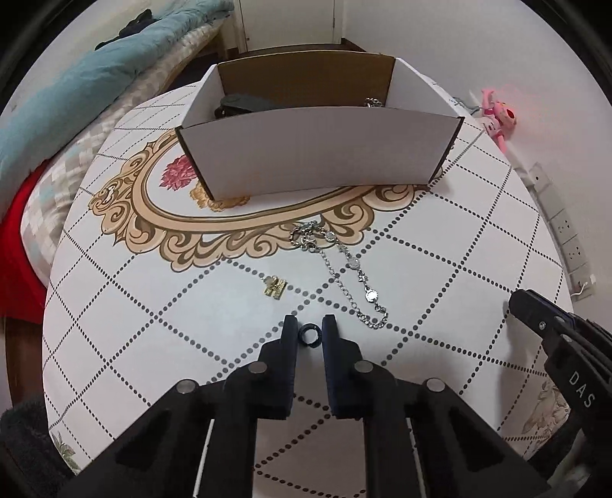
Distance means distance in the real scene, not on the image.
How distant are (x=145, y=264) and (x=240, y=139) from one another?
114 millimetres

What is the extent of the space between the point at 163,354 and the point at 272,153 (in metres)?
0.145

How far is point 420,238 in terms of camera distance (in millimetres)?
153

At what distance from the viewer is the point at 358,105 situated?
21.0cm

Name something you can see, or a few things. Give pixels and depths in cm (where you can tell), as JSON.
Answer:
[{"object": "gold earring", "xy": [275, 287], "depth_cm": 14.0}, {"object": "small dark ring", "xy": [308, 334]}, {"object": "teal blanket", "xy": [77, 88]}, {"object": "open white cardboard box", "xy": [318, 153], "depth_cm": 13.7}, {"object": "patterned table", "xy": [153, 307], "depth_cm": 13.4}, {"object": "silver chain", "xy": [340, 264]}]

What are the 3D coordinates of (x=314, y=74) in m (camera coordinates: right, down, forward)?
(0.006, -0.179, 0.175)

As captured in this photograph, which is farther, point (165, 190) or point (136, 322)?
point (165, 190)

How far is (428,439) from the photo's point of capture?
0.049 metres

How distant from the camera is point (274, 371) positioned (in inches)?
3.16

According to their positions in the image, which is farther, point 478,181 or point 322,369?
point 478,181

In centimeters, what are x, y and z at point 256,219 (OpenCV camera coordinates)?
(-3.6, -2.8, 15.9)

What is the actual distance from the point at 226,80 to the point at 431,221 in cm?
22.3

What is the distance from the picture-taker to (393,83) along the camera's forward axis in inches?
6.96

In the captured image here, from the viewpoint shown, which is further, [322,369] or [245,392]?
[322,369]

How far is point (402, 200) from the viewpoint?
16.6 cm

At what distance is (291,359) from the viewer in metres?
0.090

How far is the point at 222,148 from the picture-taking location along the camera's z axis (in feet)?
0.400

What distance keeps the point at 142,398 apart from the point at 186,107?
0.192m
